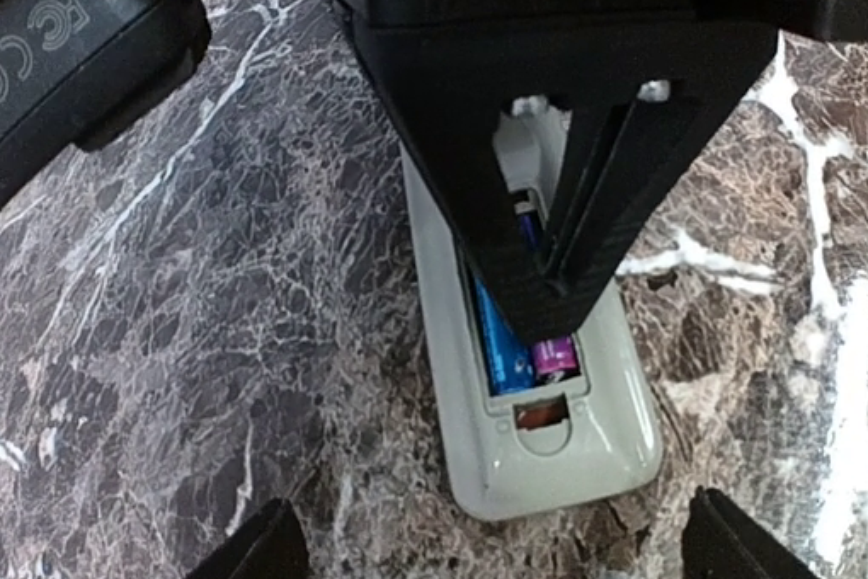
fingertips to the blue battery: 43 mm
